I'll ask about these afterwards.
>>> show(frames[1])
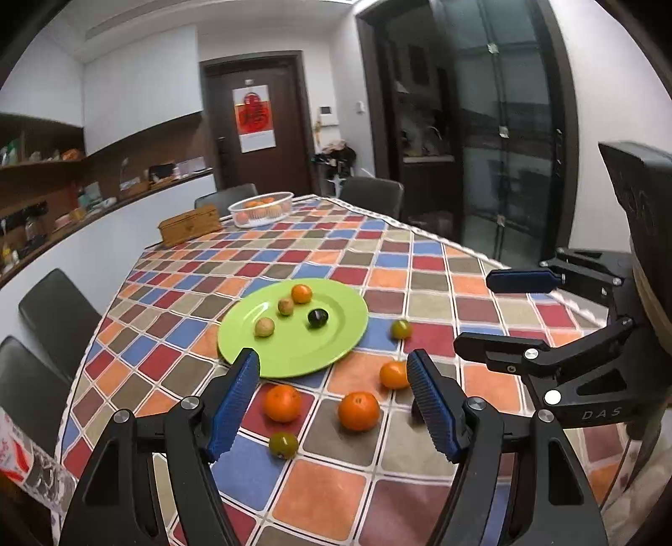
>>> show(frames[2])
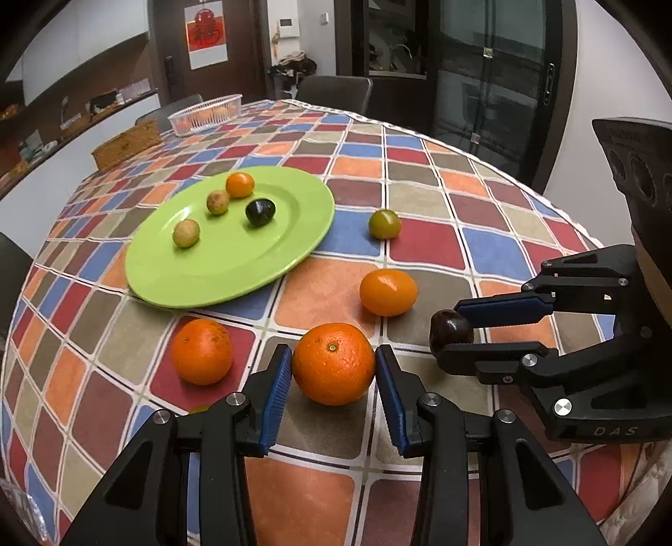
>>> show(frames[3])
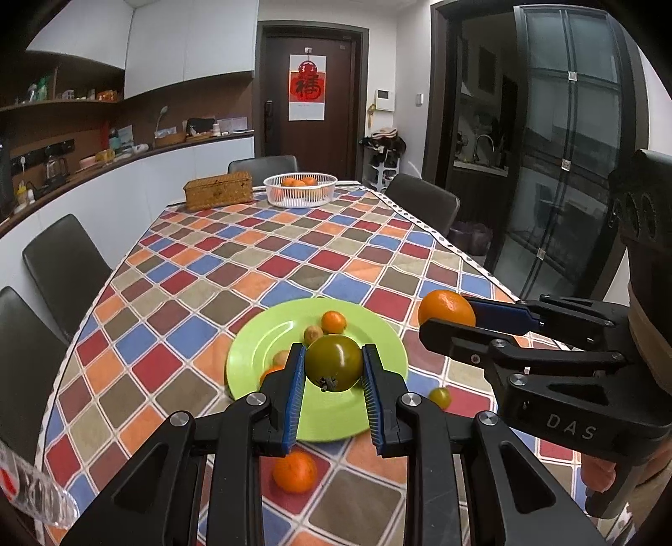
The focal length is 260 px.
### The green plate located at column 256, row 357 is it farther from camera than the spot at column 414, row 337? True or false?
False.

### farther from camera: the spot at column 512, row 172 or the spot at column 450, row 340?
The spot at column 512, row 172.

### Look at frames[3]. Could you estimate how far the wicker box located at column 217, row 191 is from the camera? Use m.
~0.80 m.

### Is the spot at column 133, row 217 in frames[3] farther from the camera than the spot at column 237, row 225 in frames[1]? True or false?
True.

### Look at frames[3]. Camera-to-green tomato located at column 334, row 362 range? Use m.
~0.10 m.

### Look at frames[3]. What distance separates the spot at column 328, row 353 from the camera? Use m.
~0.11 m.

